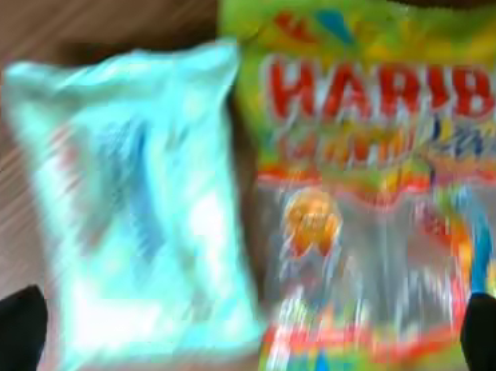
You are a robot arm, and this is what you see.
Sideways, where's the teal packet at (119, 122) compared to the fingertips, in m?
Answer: 0.047 m left
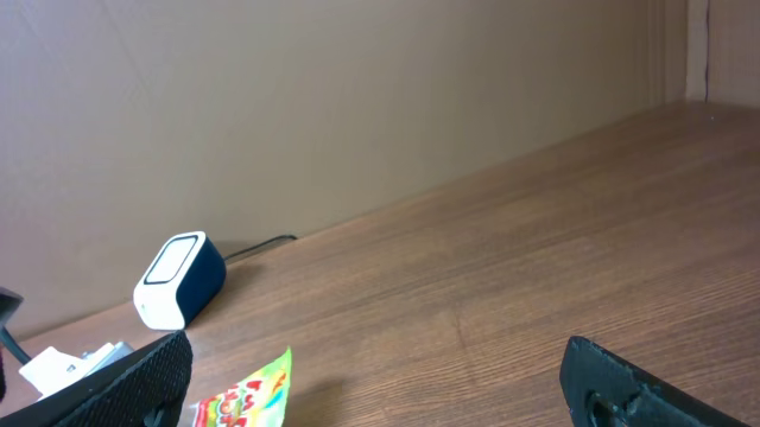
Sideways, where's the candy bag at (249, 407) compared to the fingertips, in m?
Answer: 0.102 m left
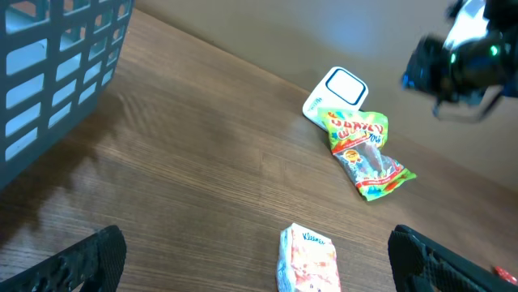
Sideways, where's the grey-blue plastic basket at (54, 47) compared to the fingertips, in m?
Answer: 0.115 m left
